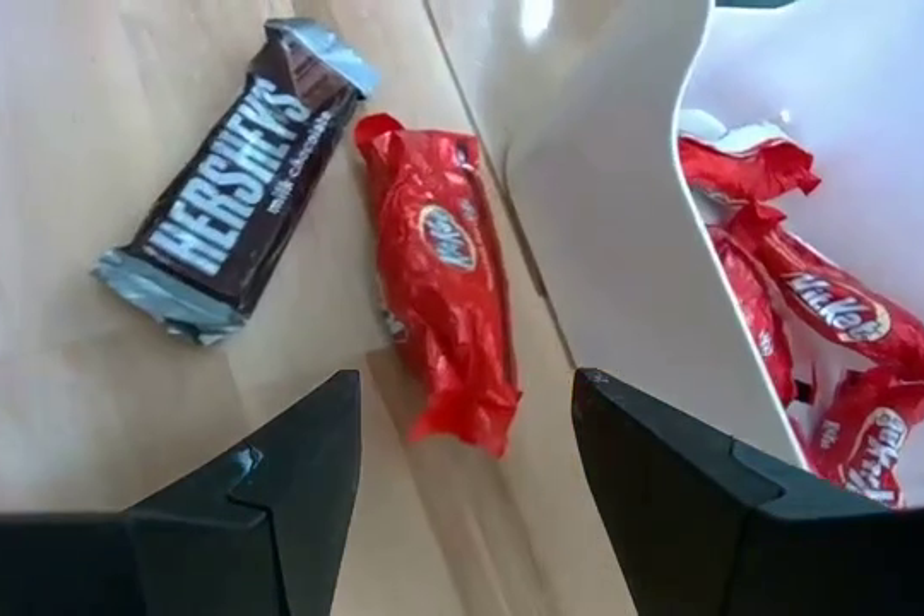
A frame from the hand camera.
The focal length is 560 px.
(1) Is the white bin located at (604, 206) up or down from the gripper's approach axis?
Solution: up
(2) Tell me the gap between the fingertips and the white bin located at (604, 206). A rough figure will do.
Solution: around 6 cm
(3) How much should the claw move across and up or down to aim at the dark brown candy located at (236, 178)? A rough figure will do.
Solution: 5 cm left, 4 cm up
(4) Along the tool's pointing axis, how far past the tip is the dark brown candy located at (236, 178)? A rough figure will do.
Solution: around 3 cm
